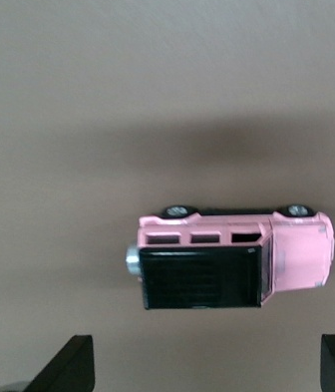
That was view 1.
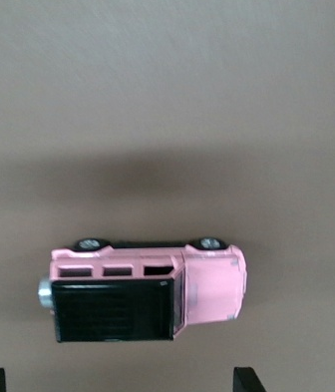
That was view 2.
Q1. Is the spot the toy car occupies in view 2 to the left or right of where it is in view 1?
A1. left

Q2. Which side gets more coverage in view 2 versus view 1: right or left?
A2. right

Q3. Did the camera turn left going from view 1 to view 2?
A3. no

